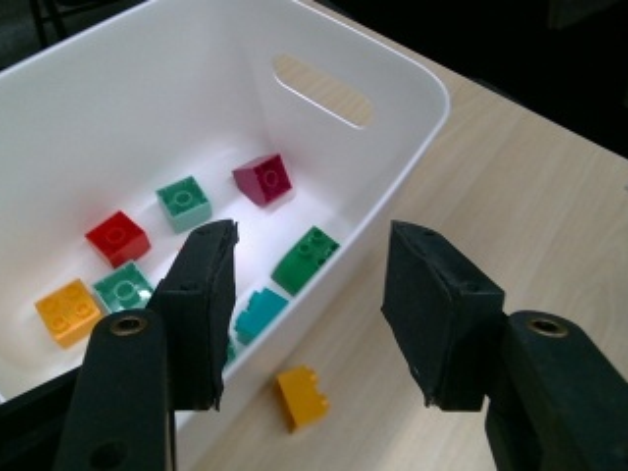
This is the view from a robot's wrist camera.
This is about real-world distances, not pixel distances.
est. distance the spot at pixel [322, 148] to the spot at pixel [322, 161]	1.3 cm.
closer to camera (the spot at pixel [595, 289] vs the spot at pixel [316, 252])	The spot at pixel [316, 252].
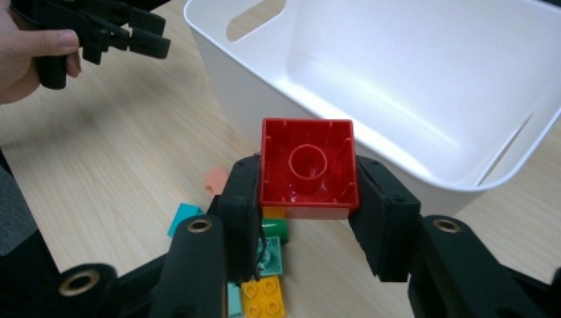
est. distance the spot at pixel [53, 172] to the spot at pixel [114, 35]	18.0 cm.
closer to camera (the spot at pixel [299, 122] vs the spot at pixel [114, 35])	The spot at pixel [299, 122].
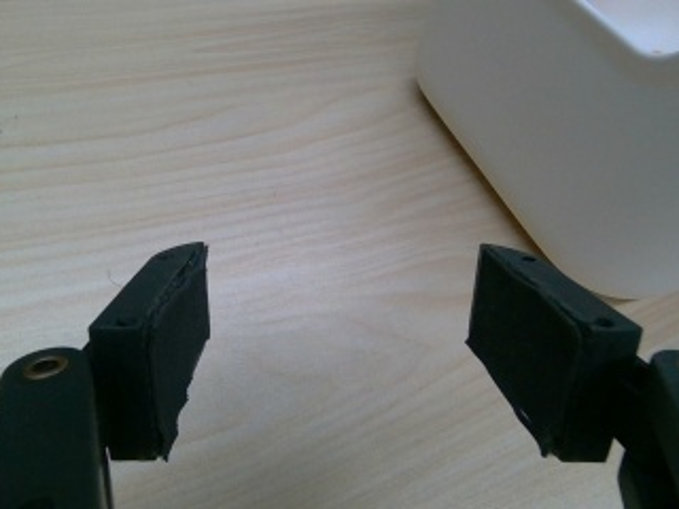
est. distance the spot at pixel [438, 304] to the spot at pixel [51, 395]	14.5 cm.
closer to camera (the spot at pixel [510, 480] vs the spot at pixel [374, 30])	The spot at pixel [510, 480].
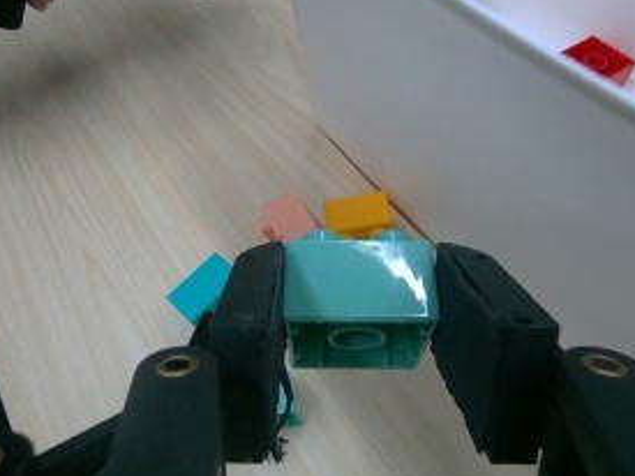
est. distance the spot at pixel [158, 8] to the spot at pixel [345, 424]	34.6 cm.
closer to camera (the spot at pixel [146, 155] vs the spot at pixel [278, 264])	The spot at pixel [278, 264].
